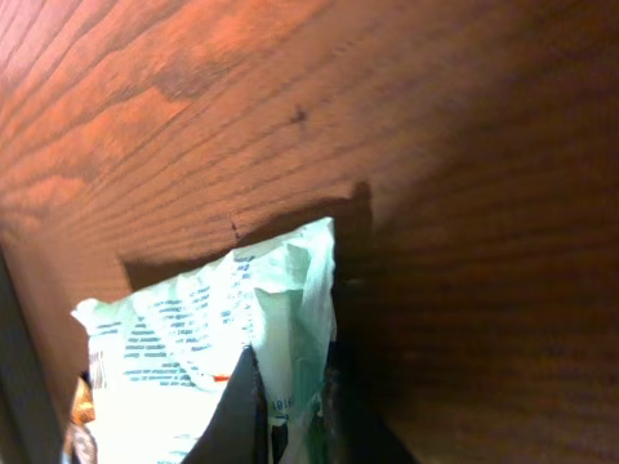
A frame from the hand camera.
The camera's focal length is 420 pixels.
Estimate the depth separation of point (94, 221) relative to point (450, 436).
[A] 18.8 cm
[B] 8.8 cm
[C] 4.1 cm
B

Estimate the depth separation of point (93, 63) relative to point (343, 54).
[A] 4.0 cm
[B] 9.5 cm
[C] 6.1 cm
C

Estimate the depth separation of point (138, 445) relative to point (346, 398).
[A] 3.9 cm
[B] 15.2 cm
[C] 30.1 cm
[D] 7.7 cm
D

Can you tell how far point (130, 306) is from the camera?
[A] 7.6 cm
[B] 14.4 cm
B

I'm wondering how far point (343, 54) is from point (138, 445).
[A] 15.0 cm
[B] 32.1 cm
A

